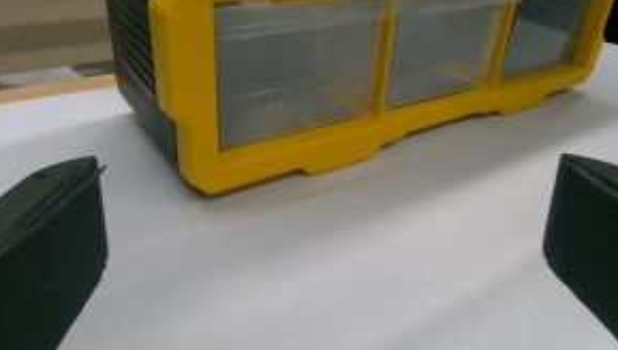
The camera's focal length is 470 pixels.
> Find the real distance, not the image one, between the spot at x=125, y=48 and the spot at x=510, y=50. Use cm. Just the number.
28.8
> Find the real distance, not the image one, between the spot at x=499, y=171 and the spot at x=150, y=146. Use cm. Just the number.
22.7
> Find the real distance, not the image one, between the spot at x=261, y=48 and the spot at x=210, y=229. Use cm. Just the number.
9.8
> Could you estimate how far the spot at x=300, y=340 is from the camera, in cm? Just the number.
18.1
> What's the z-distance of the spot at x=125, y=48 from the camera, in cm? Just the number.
27.9
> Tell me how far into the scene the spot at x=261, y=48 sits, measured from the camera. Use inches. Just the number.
9.5
